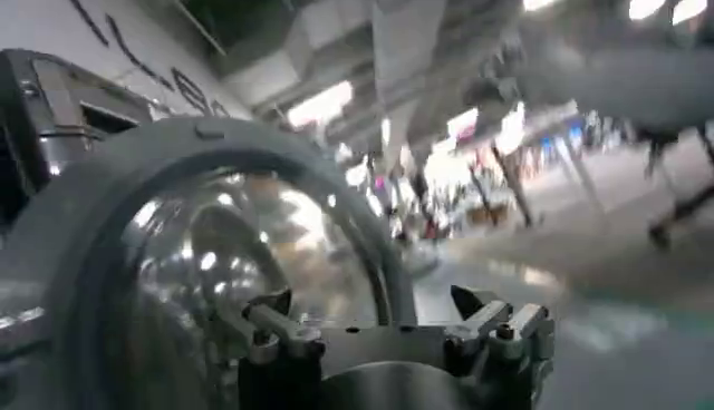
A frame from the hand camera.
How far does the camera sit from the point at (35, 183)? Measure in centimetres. That's 46.3 cm.
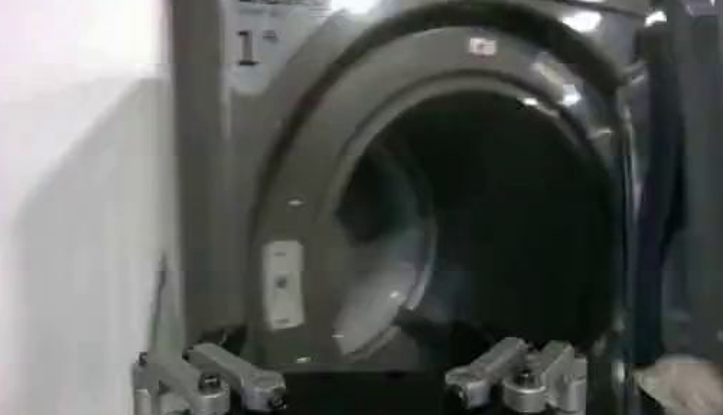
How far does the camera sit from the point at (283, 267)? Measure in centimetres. That's 45.1 cm.
